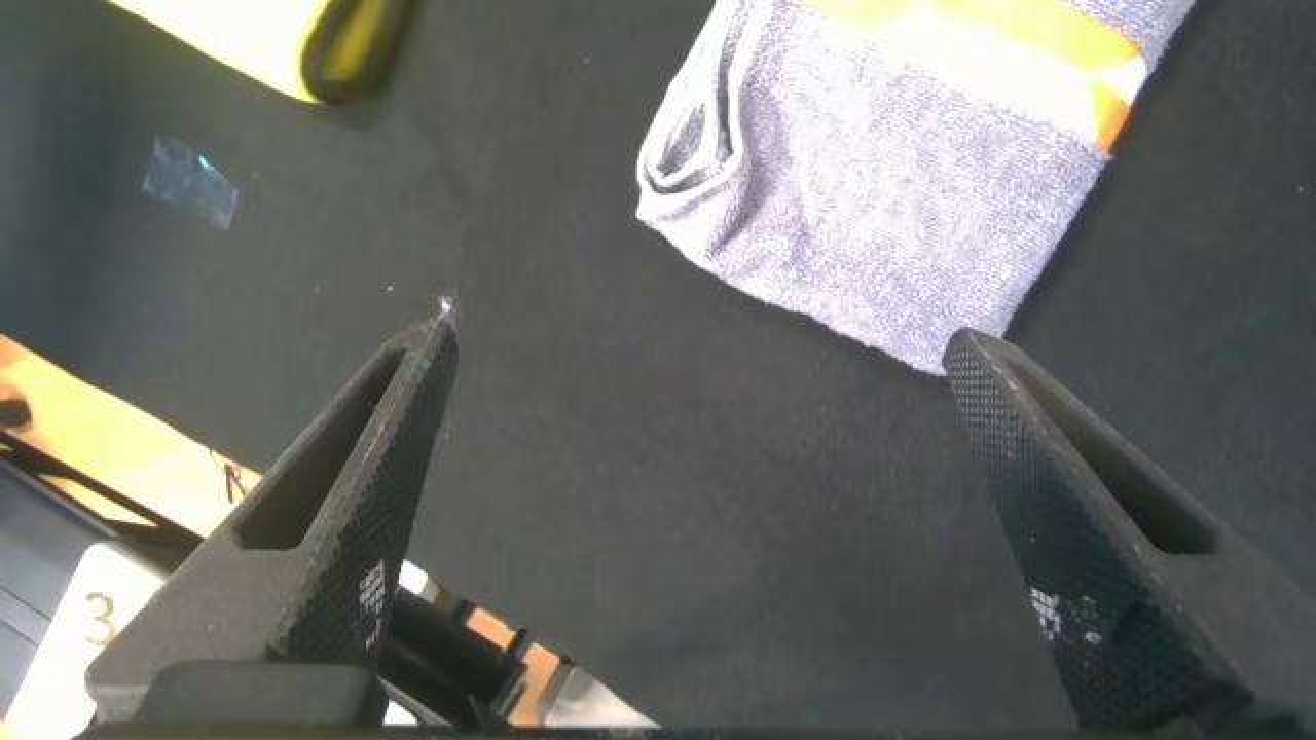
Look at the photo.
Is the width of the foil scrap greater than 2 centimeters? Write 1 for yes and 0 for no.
1
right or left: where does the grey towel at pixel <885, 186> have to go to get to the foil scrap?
Left
